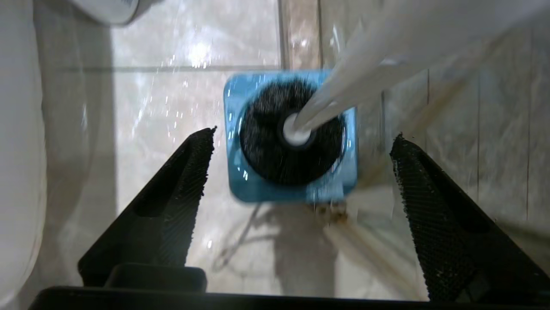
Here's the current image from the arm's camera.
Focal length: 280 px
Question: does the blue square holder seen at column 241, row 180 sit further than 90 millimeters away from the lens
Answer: yes

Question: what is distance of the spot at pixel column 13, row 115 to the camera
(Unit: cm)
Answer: 30.4 centimeters from the camera.

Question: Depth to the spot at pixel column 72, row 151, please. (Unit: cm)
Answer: That's 35.1 centimeters.

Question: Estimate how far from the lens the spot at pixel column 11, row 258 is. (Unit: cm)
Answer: Its depth is about 31.5 centimeters.

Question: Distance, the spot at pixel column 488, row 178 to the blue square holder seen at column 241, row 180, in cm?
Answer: Estimated: 38.8 centimeters.

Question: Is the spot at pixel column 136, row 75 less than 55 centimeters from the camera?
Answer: yes

